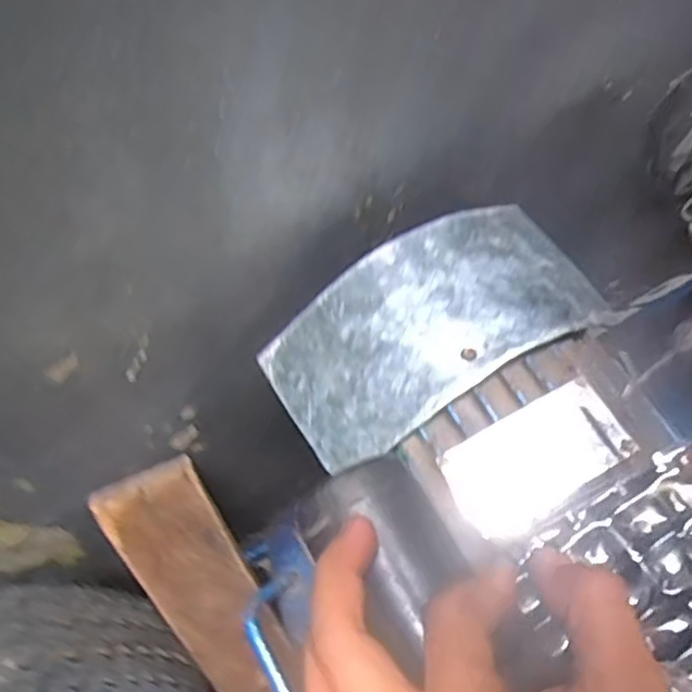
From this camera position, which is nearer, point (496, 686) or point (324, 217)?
point (496, 686)

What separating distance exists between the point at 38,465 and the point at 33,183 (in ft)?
0.737

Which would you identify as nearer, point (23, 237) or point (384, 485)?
point (23, 237)

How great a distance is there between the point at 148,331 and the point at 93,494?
0.620ft

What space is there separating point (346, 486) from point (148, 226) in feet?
0.437

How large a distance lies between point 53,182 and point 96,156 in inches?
0.64

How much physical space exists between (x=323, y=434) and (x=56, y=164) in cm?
18.1

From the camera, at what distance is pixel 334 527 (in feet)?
0.934

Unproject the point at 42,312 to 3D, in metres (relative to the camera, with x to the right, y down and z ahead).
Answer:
(-0.126, -0.014, 0.286)

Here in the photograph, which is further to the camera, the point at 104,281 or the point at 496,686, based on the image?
the point at 104,281

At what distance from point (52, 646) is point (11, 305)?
0.264 metres

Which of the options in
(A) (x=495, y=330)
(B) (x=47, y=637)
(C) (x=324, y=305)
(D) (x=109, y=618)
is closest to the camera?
(A) (x=495, y=330)

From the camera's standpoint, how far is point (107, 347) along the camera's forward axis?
1.092ft

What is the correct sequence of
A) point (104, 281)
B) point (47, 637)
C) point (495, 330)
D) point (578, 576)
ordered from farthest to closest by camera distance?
point (47, 637) → point (495, 330) → point (104, 281) → point (578, 576)

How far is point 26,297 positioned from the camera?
0.890 feet

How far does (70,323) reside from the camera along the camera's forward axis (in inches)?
11.91

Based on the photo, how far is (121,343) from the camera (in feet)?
1.110

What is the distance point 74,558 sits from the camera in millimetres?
566

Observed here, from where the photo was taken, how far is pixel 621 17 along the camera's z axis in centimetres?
33.2

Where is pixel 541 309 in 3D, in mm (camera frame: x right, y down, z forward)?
(96, -18, 338)

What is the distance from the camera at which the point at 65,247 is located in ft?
0.845

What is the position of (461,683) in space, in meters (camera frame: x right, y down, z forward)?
(0.035, 0.103, 0.209)

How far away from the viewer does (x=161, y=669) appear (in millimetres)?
491
